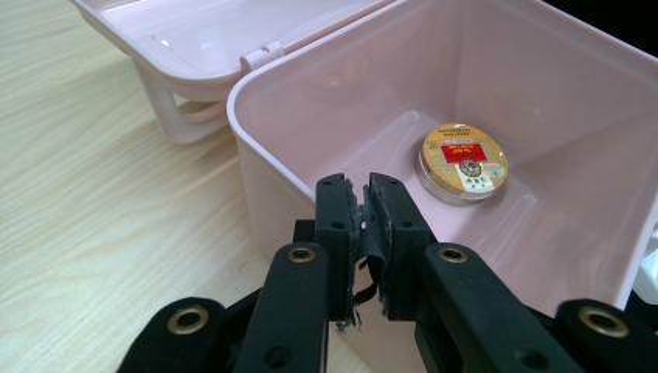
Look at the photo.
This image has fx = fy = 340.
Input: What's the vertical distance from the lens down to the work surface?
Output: 0.226 m
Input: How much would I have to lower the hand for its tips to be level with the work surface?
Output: 0.128 m
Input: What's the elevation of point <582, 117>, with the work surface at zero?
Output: 0.080 m
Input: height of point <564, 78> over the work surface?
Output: 0.096 m
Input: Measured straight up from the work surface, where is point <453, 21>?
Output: 0.095 m
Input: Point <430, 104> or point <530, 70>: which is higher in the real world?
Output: Point <530, 70>
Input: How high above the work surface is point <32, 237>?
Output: 0.000 m
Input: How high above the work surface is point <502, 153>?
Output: 0.027 m
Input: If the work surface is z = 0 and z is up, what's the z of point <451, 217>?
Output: 0.000 m
